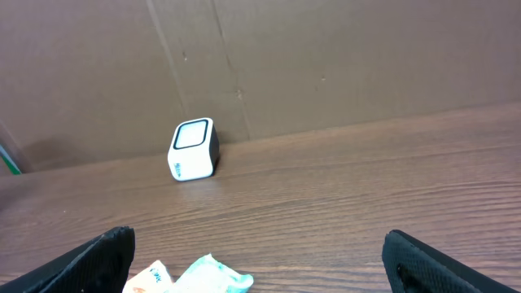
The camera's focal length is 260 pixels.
Question: Where's the pale green packet at column 208, row 277 relative to the claw, left or right?
Answer: left

Question: How far in front of the tool tip does the pale green packet at column 208, row 277 sit along the gripper's axis, ignoring sideways offset? Use cm.
Answer: 12.5

